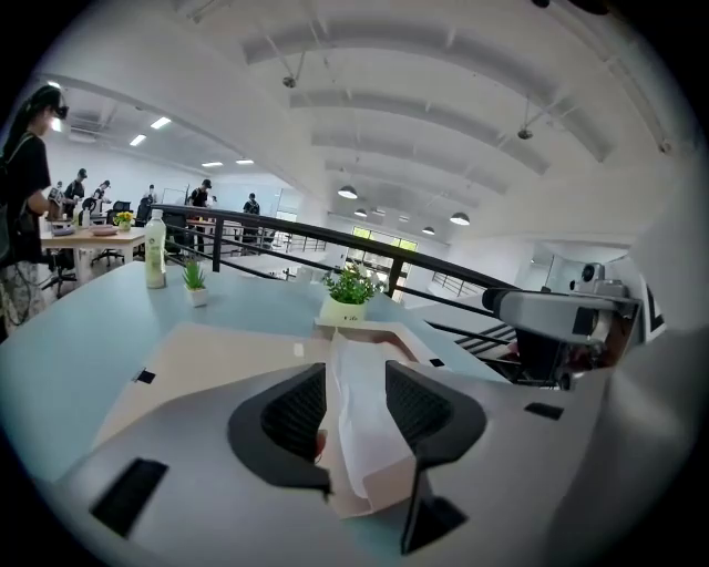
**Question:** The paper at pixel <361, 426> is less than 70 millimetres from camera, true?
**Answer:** no

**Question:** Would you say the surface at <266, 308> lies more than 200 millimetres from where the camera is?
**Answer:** yes

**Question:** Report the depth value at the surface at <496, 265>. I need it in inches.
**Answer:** about 161.7 inches

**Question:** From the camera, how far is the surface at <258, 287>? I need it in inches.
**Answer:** about 21.6 inches

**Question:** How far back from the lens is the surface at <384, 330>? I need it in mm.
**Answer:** about 367 millimetres

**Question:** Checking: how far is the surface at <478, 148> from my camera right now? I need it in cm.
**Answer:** about 261.1 centimetres

